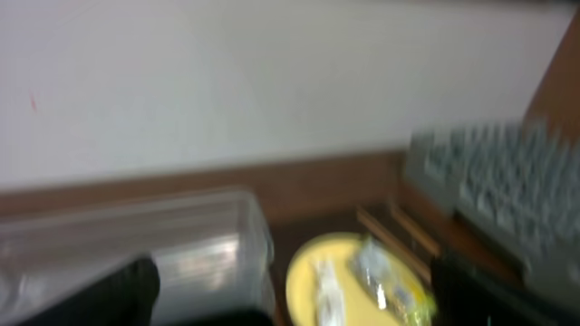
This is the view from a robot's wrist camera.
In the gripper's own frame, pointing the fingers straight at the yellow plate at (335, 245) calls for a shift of 6.7 centimetres to the right and 24.3 centimetres down.
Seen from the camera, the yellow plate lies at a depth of 45.7 centimetres.
